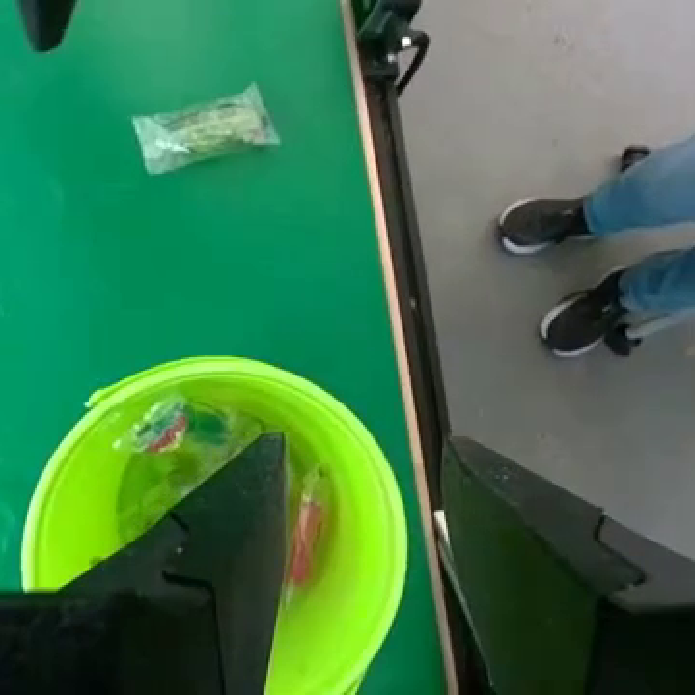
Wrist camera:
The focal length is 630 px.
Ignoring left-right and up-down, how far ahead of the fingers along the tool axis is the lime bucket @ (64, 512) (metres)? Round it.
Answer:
It's 0.12 m.
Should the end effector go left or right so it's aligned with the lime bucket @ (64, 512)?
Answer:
left
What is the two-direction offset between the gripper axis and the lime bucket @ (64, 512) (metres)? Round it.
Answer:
It's 0.11 m left and 0.09 m down.
